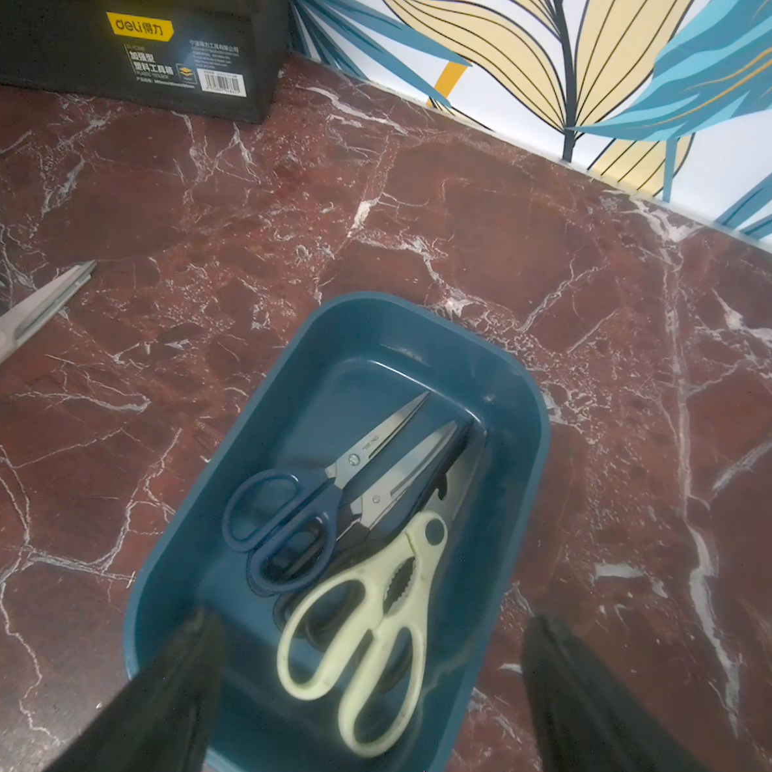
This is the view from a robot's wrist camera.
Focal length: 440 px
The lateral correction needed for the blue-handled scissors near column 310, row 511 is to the left.
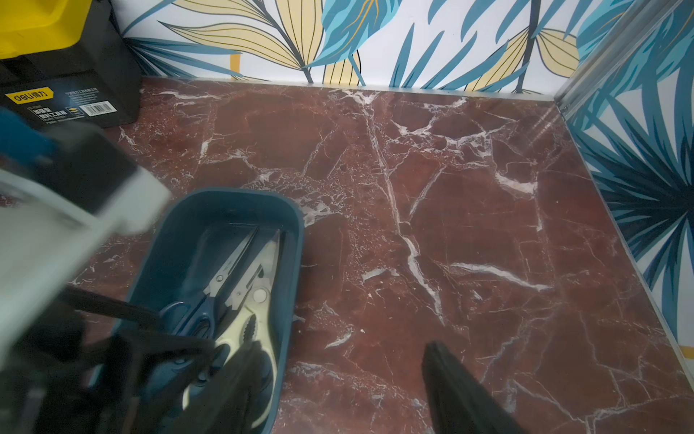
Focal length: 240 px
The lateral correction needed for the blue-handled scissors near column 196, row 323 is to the left.
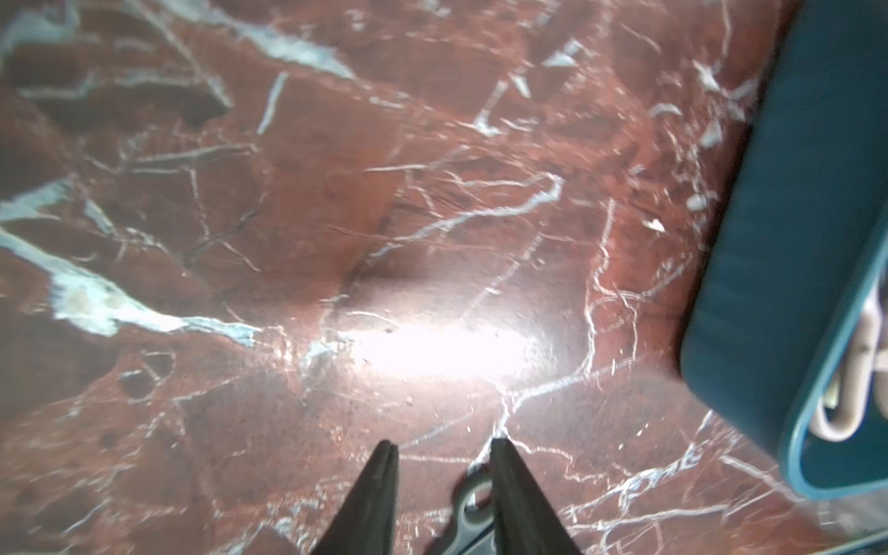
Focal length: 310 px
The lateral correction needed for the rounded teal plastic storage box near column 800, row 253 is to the right.
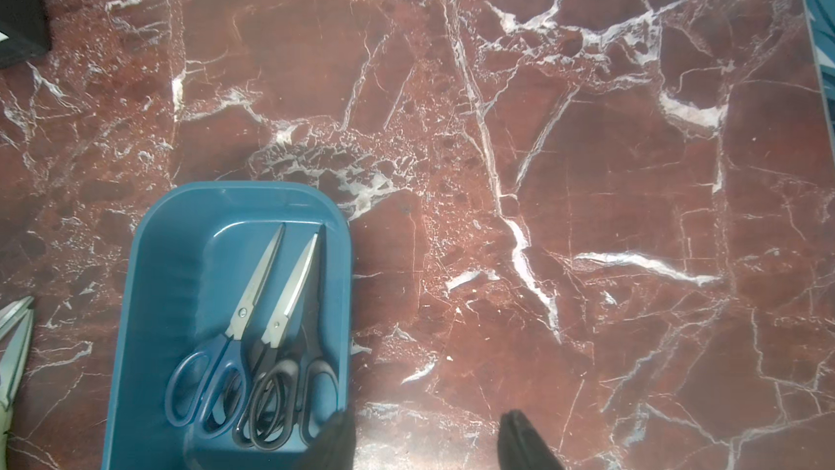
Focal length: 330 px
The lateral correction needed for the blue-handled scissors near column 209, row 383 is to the left.
